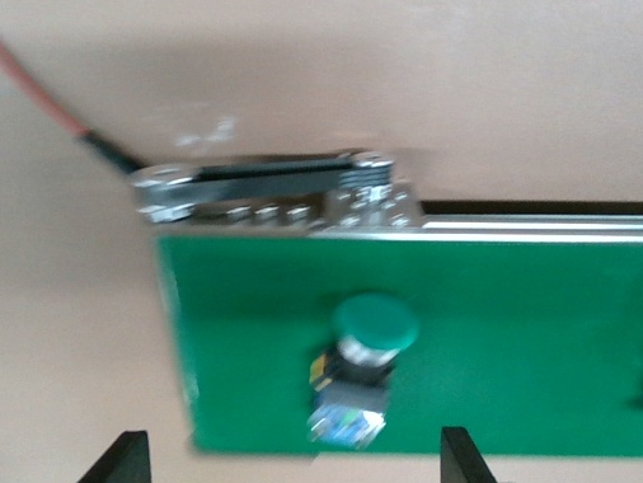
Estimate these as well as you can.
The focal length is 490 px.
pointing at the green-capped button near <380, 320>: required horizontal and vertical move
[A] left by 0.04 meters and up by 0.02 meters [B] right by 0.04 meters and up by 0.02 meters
B
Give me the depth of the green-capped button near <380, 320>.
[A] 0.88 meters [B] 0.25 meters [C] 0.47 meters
B
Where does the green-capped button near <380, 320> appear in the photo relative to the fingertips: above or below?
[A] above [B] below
A
